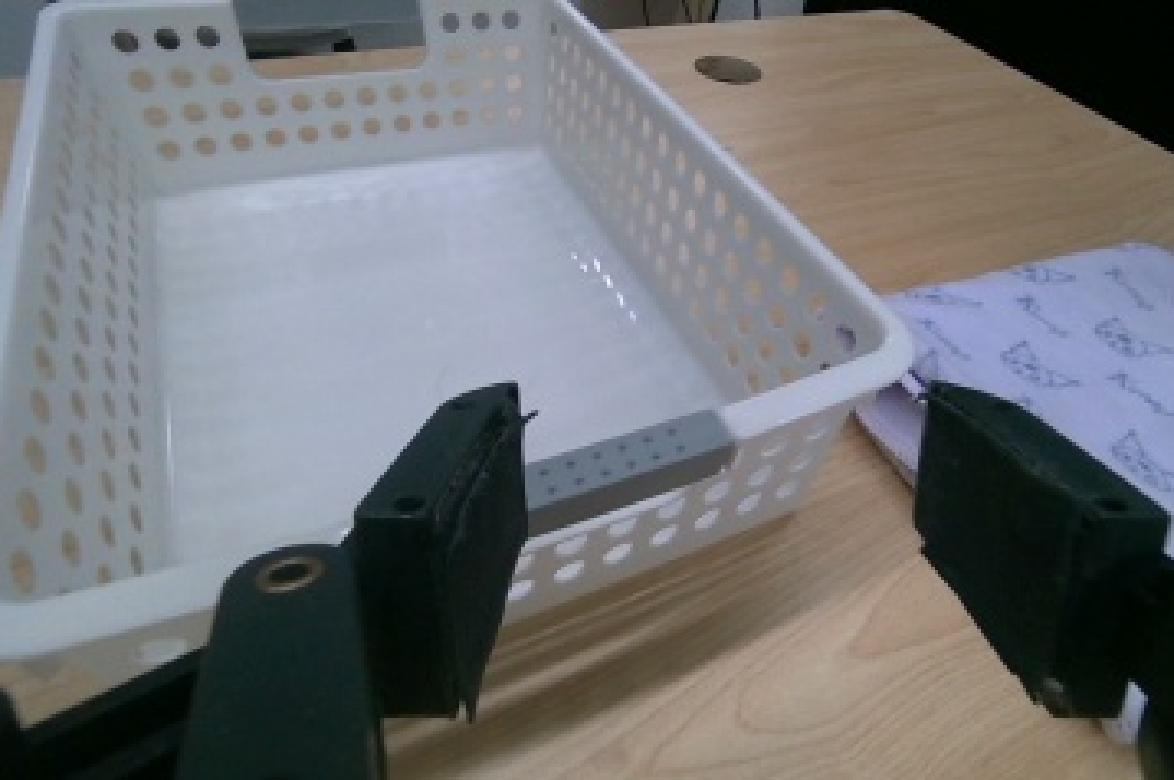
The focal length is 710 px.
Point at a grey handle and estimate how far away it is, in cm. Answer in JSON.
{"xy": [624, 470], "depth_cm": 15.0}
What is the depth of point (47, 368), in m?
0.171
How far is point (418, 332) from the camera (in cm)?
28.7
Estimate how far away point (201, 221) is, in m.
0.321
